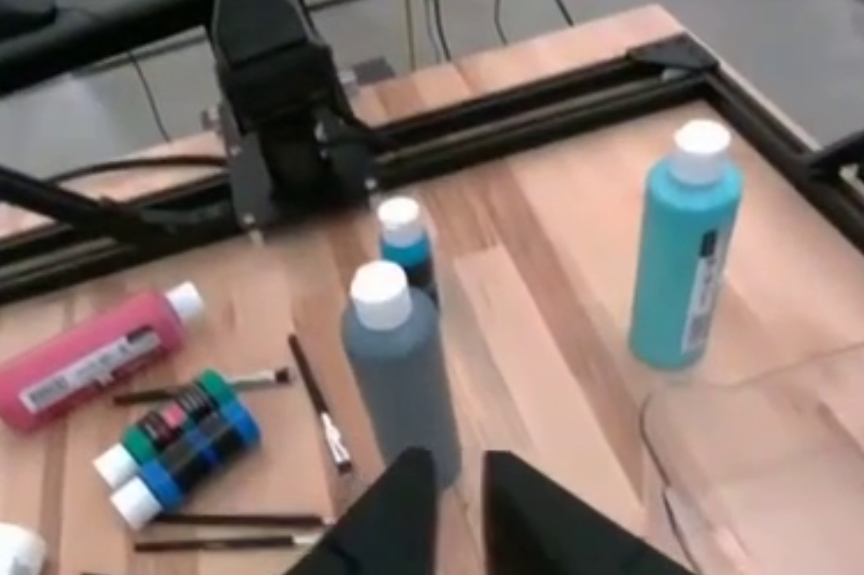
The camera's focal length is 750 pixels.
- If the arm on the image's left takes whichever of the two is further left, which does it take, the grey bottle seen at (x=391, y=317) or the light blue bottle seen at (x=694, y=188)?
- the grey bottle
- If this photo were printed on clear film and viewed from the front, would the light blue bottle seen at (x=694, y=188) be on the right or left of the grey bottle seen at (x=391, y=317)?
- right
